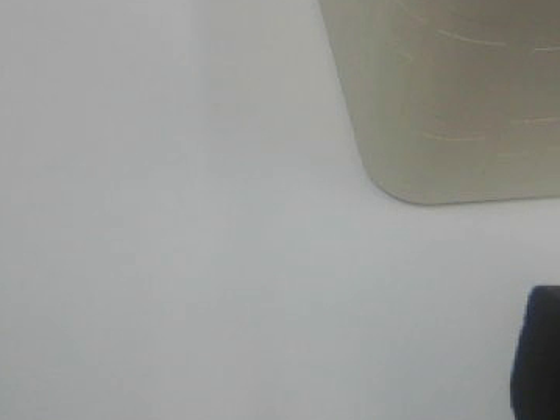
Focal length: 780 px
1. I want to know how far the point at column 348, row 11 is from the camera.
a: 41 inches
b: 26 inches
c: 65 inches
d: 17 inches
d: 17 inches
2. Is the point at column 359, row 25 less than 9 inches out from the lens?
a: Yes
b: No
b: No
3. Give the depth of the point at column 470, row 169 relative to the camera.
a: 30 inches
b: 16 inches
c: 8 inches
b: 16 inches
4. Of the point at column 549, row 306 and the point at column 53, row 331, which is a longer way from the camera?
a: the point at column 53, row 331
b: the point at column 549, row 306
a: the point at column 53, row 331
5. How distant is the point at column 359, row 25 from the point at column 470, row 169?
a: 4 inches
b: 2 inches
a: 4 inches
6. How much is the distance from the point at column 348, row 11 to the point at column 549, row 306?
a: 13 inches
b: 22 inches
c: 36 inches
a: 13 inches
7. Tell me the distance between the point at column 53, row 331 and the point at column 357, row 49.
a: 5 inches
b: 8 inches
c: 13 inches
b: 8 inches
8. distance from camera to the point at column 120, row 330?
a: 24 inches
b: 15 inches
b: 15 inches
